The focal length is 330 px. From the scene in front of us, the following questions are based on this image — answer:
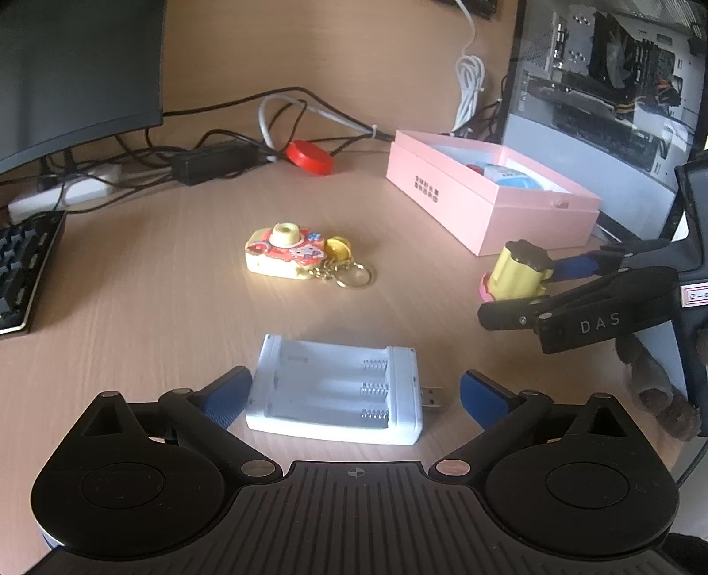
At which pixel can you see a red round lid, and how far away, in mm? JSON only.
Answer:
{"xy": [310, 157], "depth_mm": 368}

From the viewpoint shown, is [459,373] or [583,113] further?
[583,113]

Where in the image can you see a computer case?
[620, 89]

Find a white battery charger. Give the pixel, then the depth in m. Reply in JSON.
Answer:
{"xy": [336, 394], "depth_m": 0.132}

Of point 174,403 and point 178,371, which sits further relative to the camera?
point 178,371

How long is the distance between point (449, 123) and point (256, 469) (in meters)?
0.610

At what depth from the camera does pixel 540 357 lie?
184 millimetres

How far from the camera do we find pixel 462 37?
42.8 cm

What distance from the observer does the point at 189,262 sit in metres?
0.223

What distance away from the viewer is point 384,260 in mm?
250

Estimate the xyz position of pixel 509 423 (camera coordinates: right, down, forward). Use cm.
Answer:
(4.1, 3.5, 7.6)

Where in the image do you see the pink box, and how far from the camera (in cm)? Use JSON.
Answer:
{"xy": [487, 199], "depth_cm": 24.9}

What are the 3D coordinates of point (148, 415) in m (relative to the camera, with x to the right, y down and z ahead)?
(-0.061, 0.037, 0.078)

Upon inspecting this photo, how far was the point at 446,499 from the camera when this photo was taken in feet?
0.167

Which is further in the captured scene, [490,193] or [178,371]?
[490,193]

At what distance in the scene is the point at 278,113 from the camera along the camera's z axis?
417mm

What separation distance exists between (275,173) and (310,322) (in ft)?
0.876

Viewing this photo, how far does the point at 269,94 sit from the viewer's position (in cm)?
36.4

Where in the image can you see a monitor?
(75,75)

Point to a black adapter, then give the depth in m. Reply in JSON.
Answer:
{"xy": [208, 162], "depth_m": 0.345}

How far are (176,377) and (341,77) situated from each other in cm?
45.8

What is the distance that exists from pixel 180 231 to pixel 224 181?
0.417ft

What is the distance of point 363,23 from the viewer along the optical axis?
372mm
